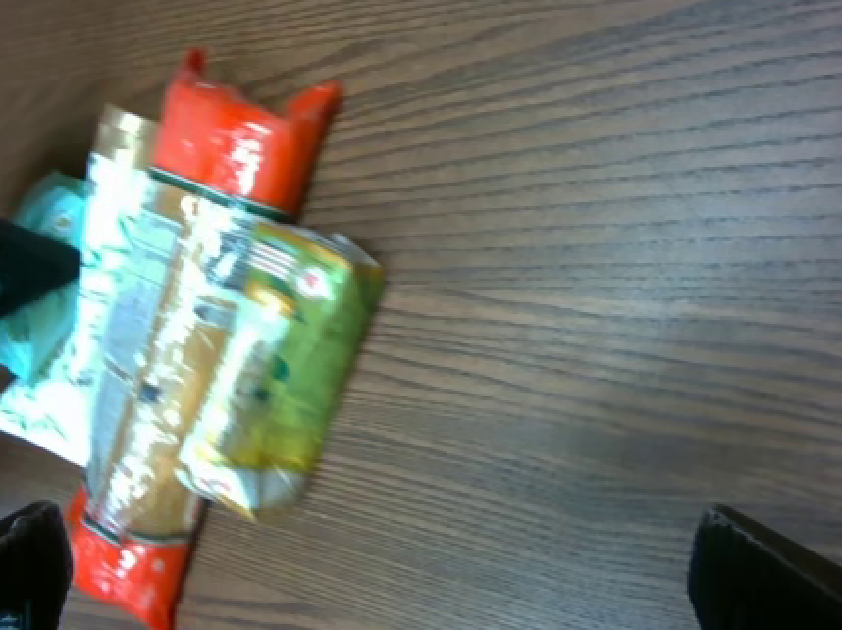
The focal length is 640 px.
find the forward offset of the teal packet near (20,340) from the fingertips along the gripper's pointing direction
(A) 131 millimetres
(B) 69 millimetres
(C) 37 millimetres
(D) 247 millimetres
D
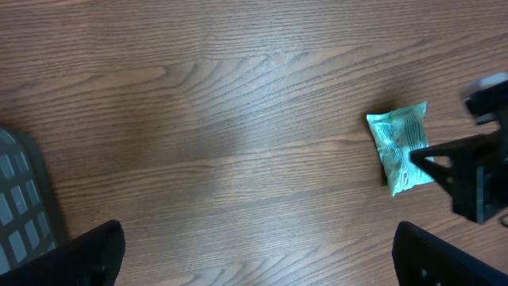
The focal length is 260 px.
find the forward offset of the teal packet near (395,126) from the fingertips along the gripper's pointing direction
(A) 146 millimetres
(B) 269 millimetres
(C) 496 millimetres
B
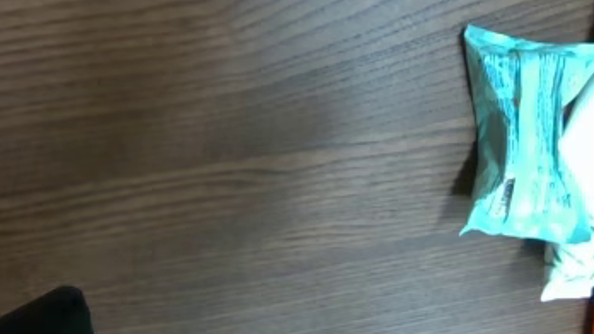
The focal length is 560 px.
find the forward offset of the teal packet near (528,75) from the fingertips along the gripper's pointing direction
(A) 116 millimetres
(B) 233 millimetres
B
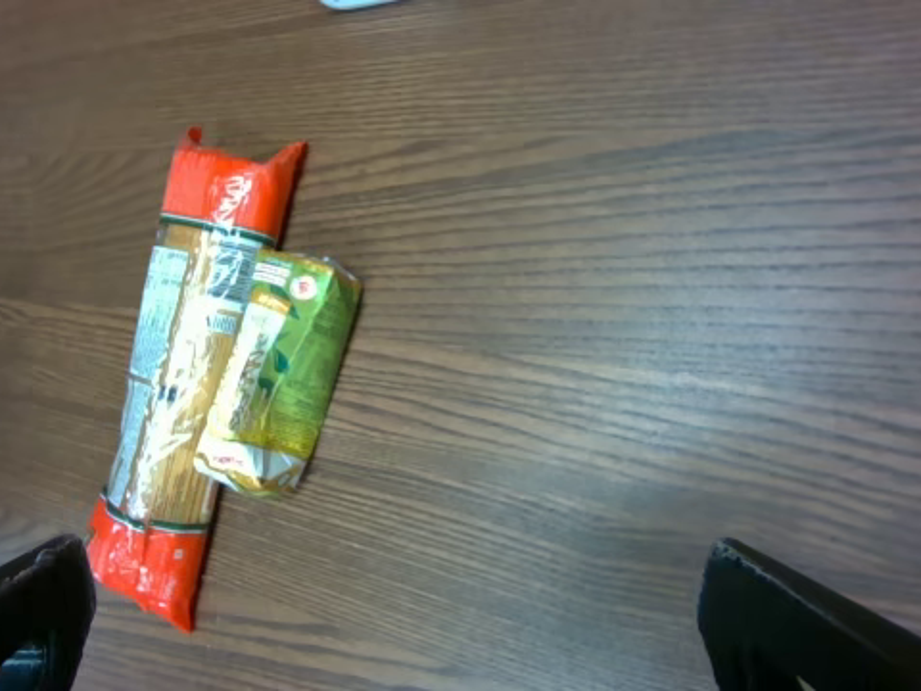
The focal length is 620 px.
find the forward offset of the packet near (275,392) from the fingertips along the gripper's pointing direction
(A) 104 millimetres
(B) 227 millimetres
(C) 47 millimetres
B
